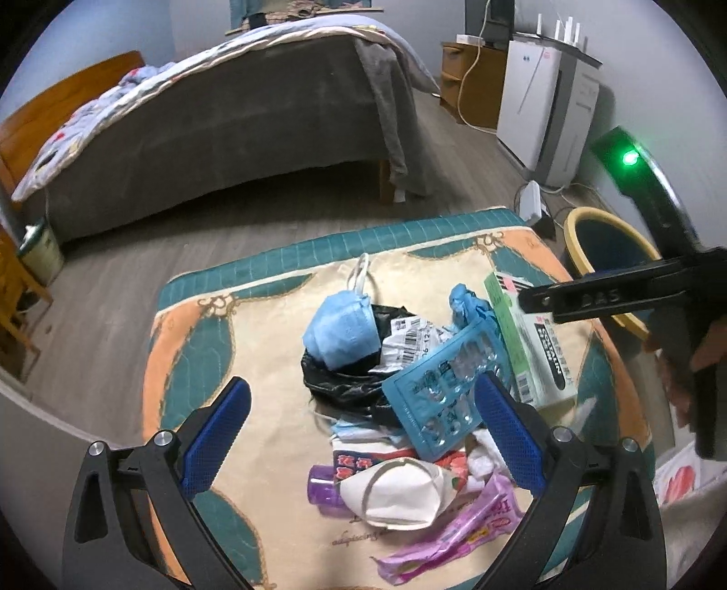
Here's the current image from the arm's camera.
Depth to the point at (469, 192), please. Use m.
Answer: about 0.812m
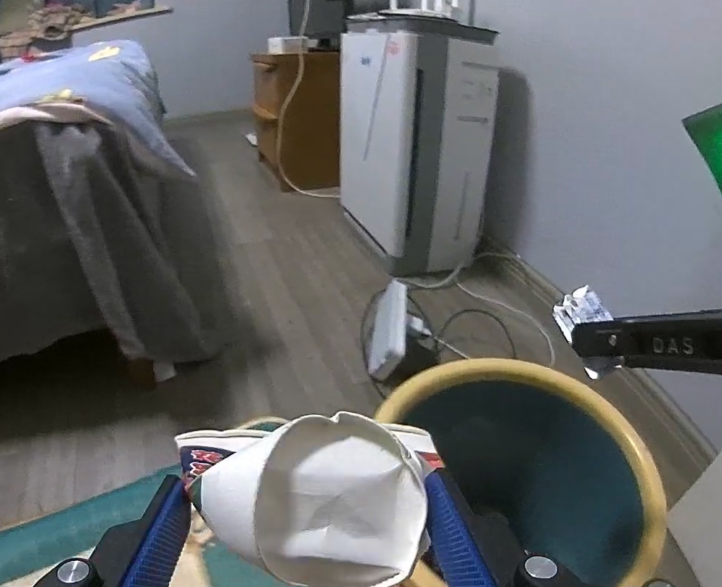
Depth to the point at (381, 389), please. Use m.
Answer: about 0.739m
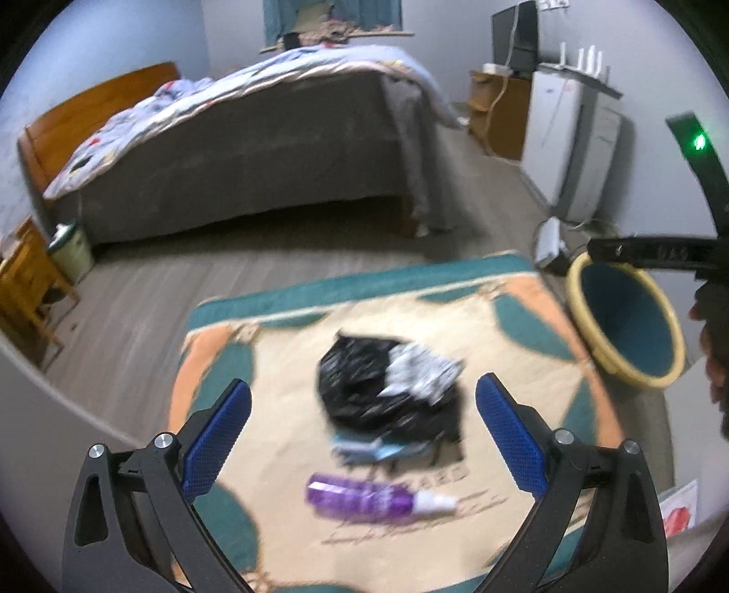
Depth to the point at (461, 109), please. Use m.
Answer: about 2.203m
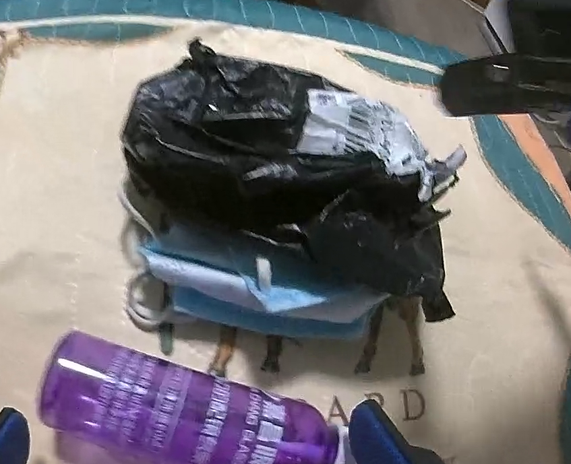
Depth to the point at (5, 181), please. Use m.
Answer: about 0.148m
